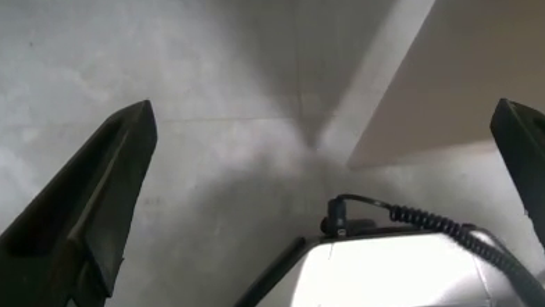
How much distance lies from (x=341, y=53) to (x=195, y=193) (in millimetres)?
356

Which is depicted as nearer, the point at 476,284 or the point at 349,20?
the point at 476,284

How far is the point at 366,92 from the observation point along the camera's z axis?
0.814 metres

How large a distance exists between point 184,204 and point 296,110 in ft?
0.818

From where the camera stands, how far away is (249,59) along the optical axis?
30.79 inches

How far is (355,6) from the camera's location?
2.672 feet

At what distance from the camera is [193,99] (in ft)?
2.515

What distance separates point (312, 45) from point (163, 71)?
26.1 centimetres

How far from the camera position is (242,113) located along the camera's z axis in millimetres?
778

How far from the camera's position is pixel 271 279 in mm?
545

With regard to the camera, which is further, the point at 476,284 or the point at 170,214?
the point at 170,214

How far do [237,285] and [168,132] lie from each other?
0.277 m

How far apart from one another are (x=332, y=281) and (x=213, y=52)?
436mm

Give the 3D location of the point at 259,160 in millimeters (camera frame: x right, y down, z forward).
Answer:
(-21, 11, 779)

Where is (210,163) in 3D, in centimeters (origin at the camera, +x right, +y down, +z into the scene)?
(-10.2, 1.5, 76.6)

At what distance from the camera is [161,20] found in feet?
2.489

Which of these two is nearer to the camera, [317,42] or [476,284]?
[476,284]

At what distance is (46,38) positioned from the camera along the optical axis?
0.730 m

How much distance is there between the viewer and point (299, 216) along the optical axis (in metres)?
0.784

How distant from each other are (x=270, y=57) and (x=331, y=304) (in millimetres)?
433

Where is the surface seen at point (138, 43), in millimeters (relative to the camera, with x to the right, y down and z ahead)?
(-221, -183, 753)
